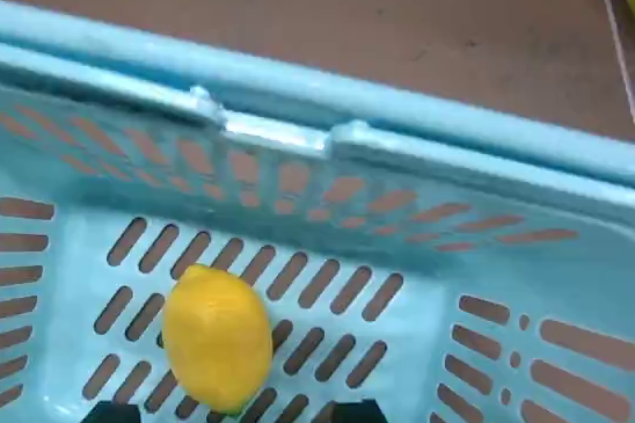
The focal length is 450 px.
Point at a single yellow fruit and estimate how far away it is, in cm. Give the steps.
Position in the image: (219, 336)
Edges: (165, 302), (269, 374)
Size in pixels = sqrt((269 - 165)^2 + (374 - 302)^2) = 126 px
Physical size: about 7.4 cm
Depth = focal length * physical size / size in pixels = 450 * 7.4 / 126 = 26.4 cm
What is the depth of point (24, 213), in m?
0.251
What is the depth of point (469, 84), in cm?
29.2
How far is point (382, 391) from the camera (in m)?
0.305
